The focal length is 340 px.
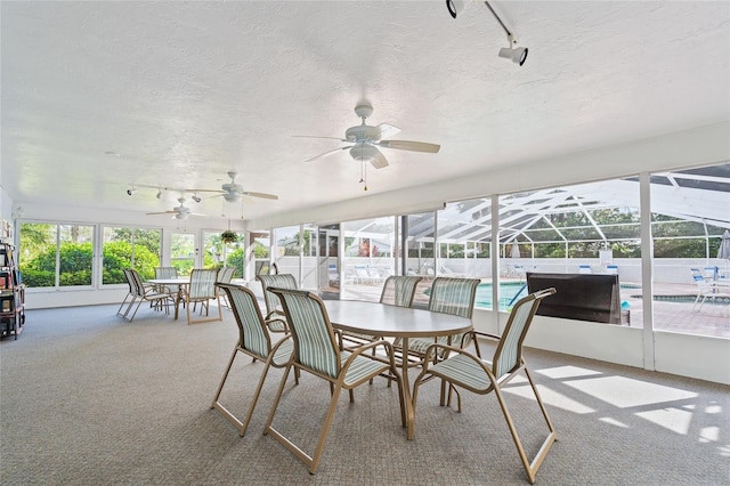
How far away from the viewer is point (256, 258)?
10.4m

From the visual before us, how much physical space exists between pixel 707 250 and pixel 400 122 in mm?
3276

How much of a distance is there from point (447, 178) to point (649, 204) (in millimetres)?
2464

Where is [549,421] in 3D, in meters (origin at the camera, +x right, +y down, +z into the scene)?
(1.15, 1.11, 2.10)

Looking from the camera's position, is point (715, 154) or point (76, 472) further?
point (715, 154)

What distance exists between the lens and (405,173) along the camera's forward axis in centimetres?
494

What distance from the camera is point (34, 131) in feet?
10.6

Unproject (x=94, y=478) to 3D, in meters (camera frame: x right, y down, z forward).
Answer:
(-1.39, 1.21, 1.73)

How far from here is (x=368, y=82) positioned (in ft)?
7.78

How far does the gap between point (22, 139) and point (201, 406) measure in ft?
10.9

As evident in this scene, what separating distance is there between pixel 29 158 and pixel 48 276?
16.6 ft

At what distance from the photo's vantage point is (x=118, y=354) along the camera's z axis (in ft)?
13.1

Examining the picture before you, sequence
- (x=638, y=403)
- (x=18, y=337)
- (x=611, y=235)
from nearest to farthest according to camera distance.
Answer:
1. (x=638, y=403)
2. (x=611, y=235)
3. (x=18, y=337)

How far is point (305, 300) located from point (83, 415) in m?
2.00

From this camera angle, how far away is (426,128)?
3.17m

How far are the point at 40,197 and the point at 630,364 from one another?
10.0 m

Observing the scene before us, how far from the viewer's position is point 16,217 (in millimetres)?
7113

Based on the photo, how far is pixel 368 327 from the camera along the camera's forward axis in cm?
219

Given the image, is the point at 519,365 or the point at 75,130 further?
the point at 75,130

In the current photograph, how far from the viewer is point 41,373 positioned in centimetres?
331

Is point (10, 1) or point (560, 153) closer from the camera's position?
point (10, 1)

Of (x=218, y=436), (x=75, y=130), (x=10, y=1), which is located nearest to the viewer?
(x=10, y=1)

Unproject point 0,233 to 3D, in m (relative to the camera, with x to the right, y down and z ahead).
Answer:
(-5.34, -0.14, 4.93)
